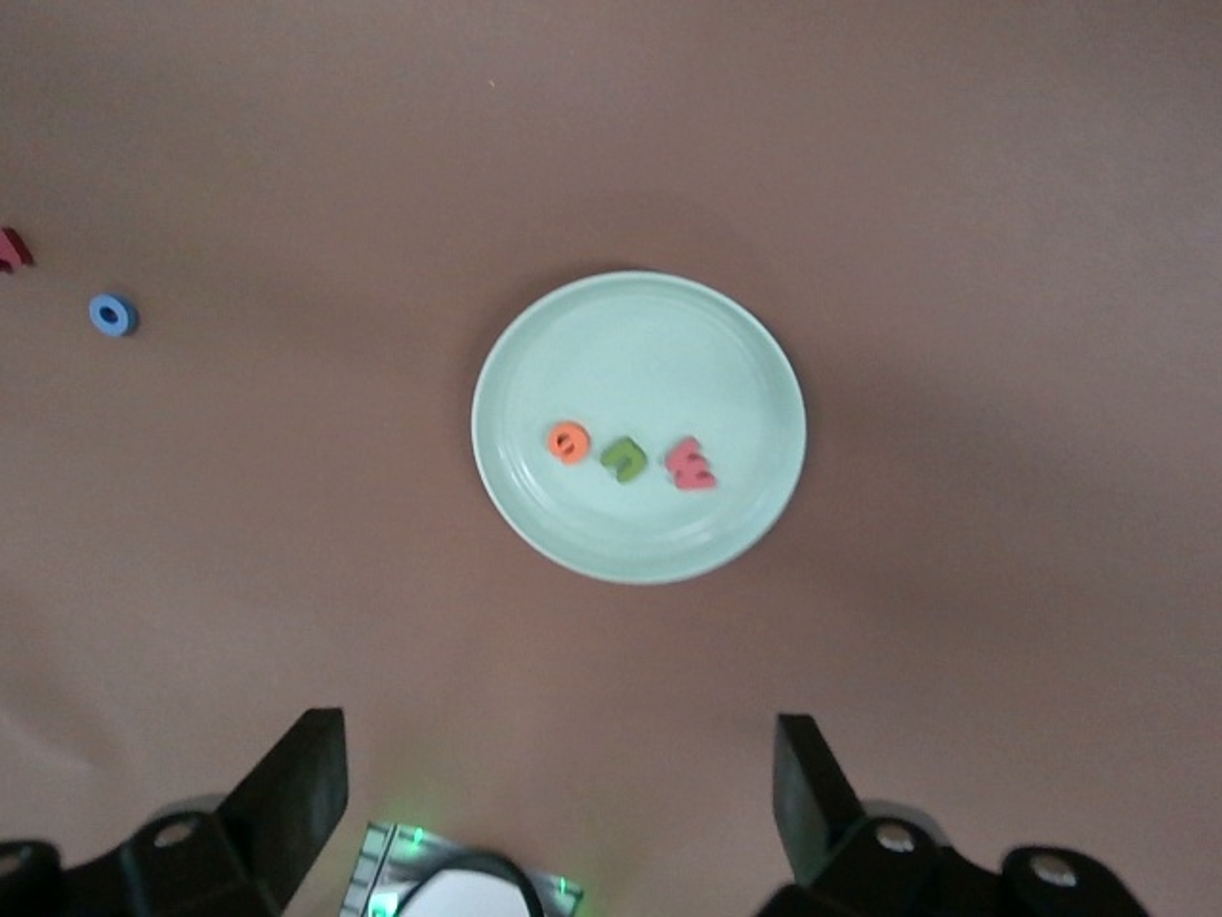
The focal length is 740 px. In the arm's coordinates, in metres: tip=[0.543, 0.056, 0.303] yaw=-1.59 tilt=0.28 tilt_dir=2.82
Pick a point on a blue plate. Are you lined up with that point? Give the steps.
Blue plate: at (646, 358)
Where the gripper would land: (635, 369)
Gap right in the picture ≈ 0.006 m
Gap up in the picture ≈ 0.007 m
Picture right, in the arm's axes = (cos(yaw), sin(yaw)) = (cos(-1.59), sin(-1.59)) = (-0.019, -1.000)
Picture up, in the arm's axes = (-sin(yaw), cos(yaw)) = (1.000, -0.019)
Move = gap right × picture right + gap up × picture up = 0.006 × (-0.019, -1.000) + 0.007 × (1.000, -0.019) = (0.007, -0.006) m
Goal = tip + move = (0.543, 0.056) + (0.007, -0.006) = (0.550, 0.050) m
Length of the move = √(0.007² + (-0.006)²) = 0.009 m
Lined up (within 0.02 m)? 0.009 < 0.02, so yes
